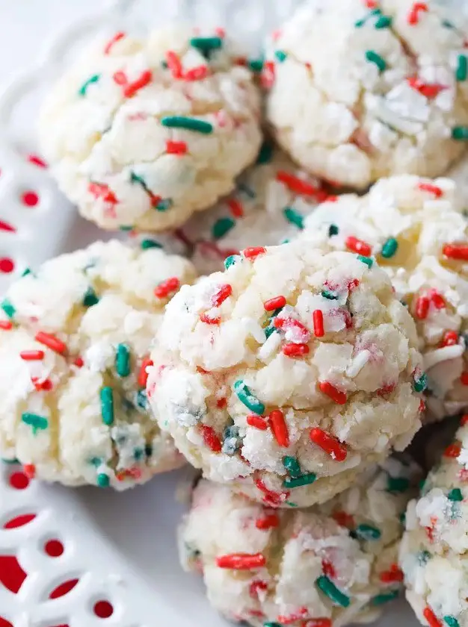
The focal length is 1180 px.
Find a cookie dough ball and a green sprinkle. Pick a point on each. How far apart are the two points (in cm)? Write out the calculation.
Cookie dough ball: at (288, 372), depth ≈ 18.4 cm
Green sprinkle: at (187, 124), depth ≈ 21.7 cm
Gap in the image plane ≈ 4.7 cm
Depth gap = 21.7 - 18.4 = 3.3 cm
Distance = √(gap in the image plane² + depth gap²) = √(4.7² + 3.3²) = 5.7 cm
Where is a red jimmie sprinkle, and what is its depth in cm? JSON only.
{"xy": [241, 561], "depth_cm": 20.4}
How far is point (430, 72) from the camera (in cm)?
22.1
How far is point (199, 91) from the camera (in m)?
0.222
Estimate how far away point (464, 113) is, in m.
0.224
